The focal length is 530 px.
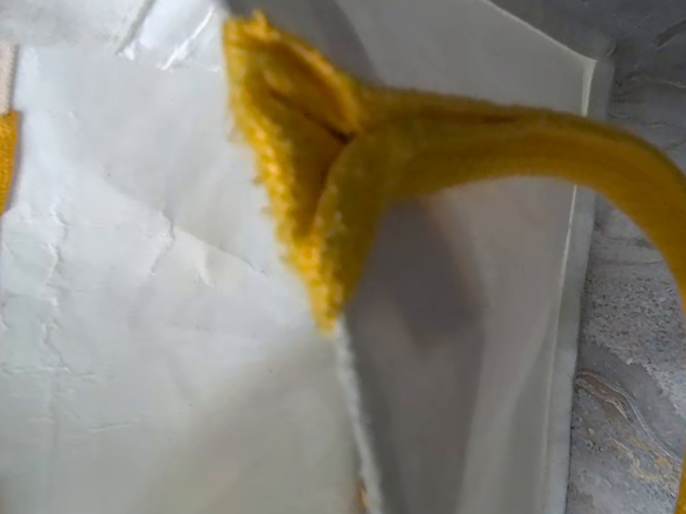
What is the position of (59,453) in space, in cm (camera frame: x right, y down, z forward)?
(-11.6, 7.7, 24.7)

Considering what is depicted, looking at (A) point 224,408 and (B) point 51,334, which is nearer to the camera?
(B) point 51,334

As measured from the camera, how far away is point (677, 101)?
0.240 metres

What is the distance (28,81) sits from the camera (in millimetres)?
194

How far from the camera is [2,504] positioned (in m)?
0.238

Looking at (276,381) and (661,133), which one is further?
(276,381)

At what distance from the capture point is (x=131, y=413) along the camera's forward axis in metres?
0.262

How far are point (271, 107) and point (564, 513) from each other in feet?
0.907

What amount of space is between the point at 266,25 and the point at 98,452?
0.238 m

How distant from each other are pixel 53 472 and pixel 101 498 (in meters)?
0.024

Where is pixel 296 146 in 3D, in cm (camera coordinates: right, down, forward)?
(-0.5, -1.2, 6.5)

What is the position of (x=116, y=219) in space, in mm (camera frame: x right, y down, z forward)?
(-90, -15, 233)

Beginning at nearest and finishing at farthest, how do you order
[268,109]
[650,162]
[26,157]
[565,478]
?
1. [268,109]
2. [650,162]
3. [26,157]
4. [565,478]

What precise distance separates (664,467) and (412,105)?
0.250 meters

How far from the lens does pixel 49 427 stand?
244 mm

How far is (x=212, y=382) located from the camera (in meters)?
0.283

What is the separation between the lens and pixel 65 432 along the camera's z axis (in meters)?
0.247

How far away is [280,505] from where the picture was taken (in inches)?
11.82

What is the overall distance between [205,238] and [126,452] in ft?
0.320

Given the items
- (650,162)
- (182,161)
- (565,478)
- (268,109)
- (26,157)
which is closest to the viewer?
(268,109)

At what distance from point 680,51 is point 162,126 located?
243mm

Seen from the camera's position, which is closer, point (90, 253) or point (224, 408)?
point (90, 253)

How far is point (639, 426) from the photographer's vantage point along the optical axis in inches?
9.61
